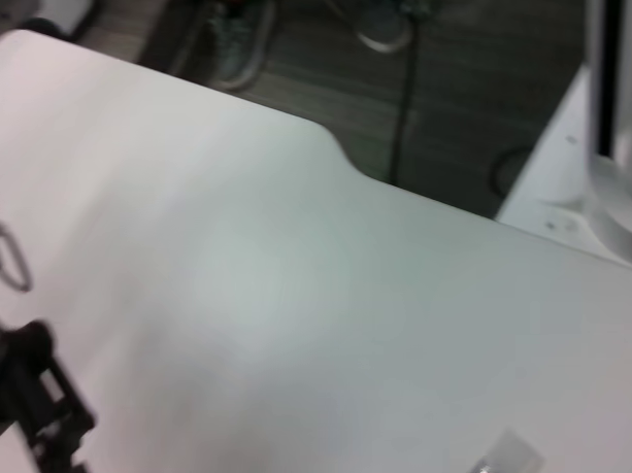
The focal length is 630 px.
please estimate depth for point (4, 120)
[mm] 575 millimeters
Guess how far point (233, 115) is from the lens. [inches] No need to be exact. 19 inches
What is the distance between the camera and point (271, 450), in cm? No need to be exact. 34 centimeters
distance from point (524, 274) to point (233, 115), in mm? 245 millimeters
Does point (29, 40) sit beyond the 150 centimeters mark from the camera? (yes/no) no
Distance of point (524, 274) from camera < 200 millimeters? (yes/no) no
